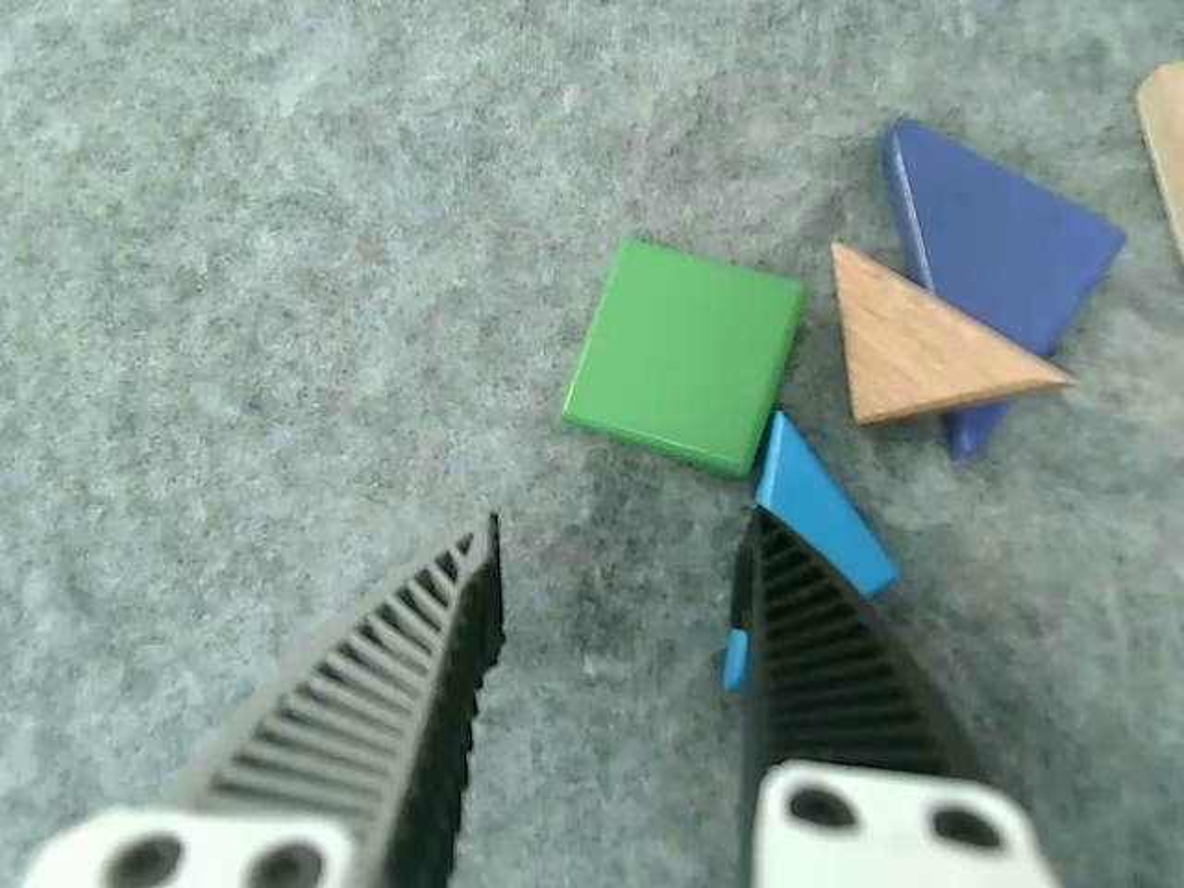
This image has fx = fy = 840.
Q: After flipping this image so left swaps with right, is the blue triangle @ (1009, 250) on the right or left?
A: left
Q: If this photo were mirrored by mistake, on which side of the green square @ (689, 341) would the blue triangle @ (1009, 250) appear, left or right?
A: left
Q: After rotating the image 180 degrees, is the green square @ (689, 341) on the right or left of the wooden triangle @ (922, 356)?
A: right
